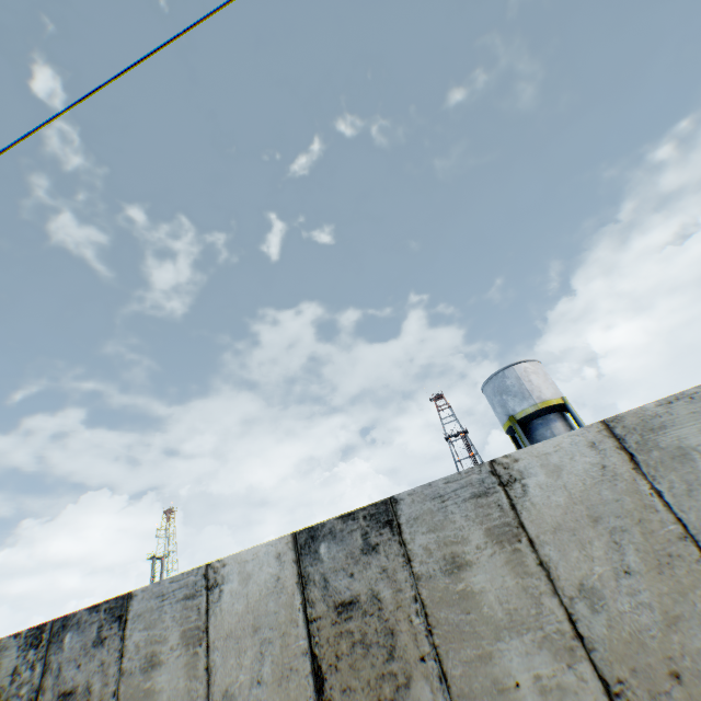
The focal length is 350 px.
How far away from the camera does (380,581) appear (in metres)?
3.67

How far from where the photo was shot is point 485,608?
327 centimetres

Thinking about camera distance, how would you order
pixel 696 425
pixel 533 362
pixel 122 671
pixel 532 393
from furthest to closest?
pixel 533 362
pixel 532 393
pixel 122 671
pixel 696 425

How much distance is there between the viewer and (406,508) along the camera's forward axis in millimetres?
3926

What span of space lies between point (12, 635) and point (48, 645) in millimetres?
771

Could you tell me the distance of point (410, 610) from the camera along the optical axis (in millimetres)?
3453

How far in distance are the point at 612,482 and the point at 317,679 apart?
347cm

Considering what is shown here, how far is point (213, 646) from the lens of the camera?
12.8 feet

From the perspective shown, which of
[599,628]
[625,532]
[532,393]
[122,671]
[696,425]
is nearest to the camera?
[599,628]

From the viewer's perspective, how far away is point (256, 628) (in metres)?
3.85

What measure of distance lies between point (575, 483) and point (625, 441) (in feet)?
2.19

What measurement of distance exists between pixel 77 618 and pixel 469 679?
16.3ft

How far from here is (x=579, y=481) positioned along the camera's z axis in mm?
3502

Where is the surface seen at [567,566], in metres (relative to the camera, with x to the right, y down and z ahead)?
(1.99, 1.98, 3.21)

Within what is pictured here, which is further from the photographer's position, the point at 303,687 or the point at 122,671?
the point at 122,671

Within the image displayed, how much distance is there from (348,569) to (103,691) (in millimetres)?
3263

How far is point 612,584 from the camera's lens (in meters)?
3.05

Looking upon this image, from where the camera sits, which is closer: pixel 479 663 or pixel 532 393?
pixel 479 663

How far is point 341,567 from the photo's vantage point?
12.6 feet

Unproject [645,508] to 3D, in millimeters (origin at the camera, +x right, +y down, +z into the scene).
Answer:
(2717, 1457, 3227)

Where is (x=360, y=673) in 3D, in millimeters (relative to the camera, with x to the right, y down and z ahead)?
(99, 3077, 3344)

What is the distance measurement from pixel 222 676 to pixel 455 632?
252cm

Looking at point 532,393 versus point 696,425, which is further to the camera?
point 532,393
